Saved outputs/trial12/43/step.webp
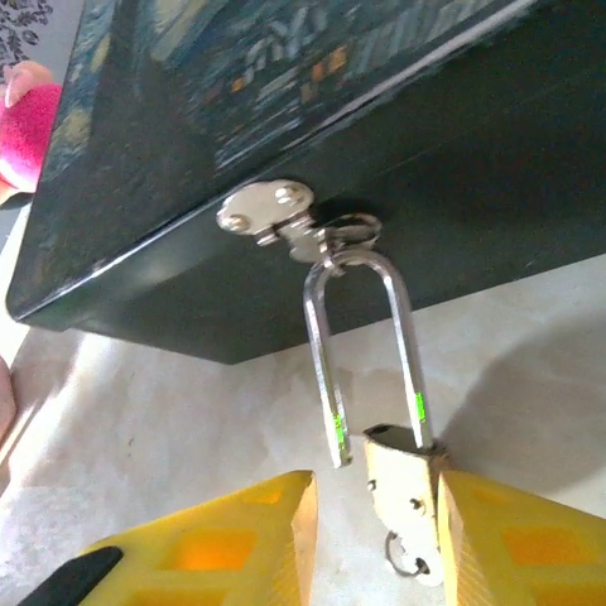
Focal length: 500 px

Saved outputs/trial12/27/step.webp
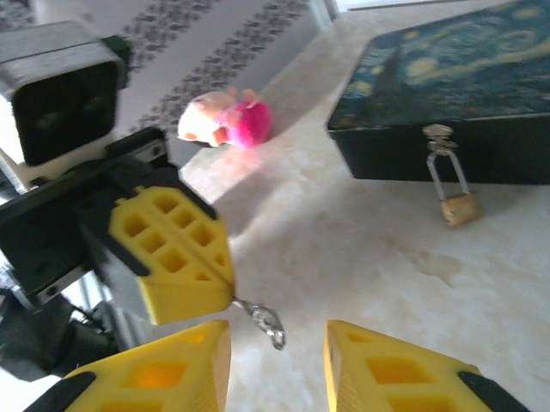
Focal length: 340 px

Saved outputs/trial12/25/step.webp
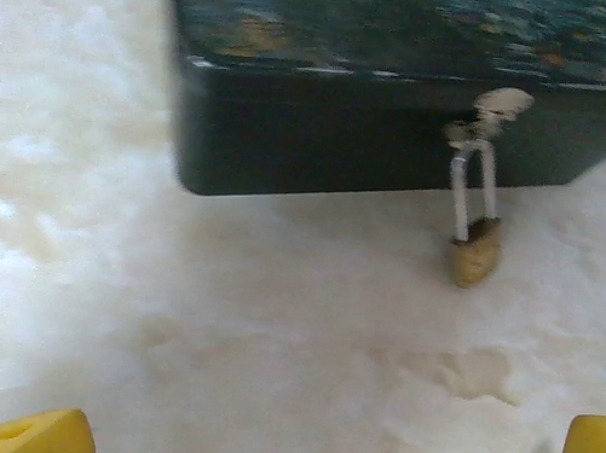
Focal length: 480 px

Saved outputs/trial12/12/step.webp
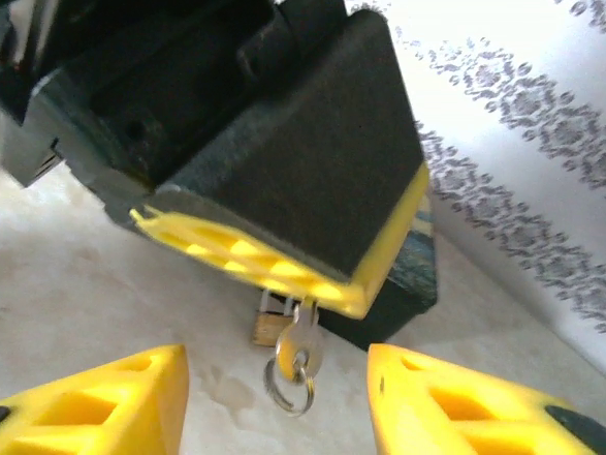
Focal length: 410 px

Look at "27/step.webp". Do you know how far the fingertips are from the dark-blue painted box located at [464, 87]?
12.3 in in a straight line.
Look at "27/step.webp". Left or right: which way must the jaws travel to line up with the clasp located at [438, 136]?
Easy: right.
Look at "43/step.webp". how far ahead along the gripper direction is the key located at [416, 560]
I'd say 0.9 in.
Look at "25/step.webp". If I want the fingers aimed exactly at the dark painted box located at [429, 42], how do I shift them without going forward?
That's 1.4 in right and 2.7 in up.
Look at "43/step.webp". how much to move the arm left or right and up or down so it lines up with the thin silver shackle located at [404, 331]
Roughly 0.3 in right and 0.6 in up.
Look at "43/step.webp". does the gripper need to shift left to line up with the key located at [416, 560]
No.
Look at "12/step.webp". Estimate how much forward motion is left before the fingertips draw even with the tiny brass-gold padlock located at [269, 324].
Approximately 7.0 in.
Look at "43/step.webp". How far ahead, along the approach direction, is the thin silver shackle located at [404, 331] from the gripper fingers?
Estimated 1.5 in.
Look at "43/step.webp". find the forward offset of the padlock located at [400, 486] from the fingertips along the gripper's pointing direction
Around 1.1 in forward.
